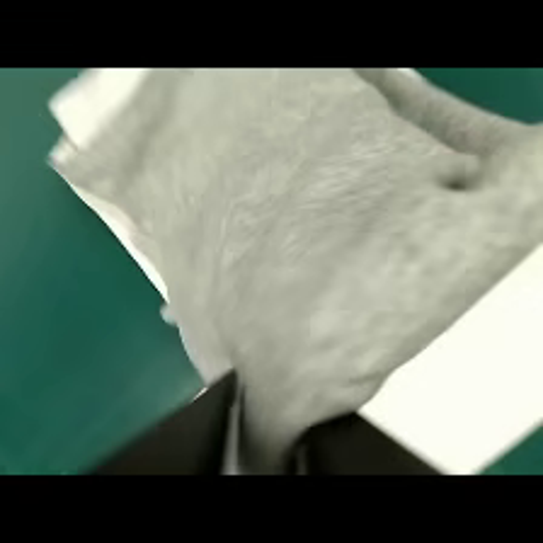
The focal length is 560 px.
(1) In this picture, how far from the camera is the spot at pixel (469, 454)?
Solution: approx. 35.5 centimetres
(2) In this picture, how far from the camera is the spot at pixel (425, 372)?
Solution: approx. 35.6 centimetres
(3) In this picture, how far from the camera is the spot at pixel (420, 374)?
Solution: approx. 35.7 centimetres
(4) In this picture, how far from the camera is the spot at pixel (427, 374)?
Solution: approx. 35.6 centimetres
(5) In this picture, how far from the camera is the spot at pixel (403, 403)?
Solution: approx. 36.1 centimetres
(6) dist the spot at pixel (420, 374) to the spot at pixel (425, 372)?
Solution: approx. 0.3 centimetres
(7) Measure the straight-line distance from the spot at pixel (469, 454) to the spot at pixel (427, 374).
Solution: approx. 5.7 centimetres
